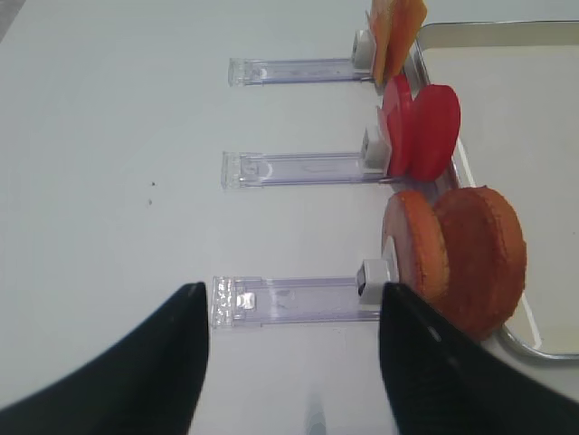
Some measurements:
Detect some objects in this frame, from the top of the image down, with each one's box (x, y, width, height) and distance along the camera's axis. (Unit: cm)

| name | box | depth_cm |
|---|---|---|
| beige metal-rimmed tray | [404, 22, 175, 339] | 46.2 |
| clear plastic rail | [229, 58, 143, 28] | 48.7 |
| red toy slice | [379, 74, 34, 103] | 35.8 |
| red toy slice | [409, 84, 51, 97] | 34.0 |
| clear plastic rail | [222, 152, 179, 36] | 40.5 |
| brown round toy slice | [433, 188, 94, 152] | 26.2 |
| brown round toy slice | [382, 190, 68, 112] | 25.3 |
| clear plastic rail | [211, 277, 169, 51] | 33.1 |

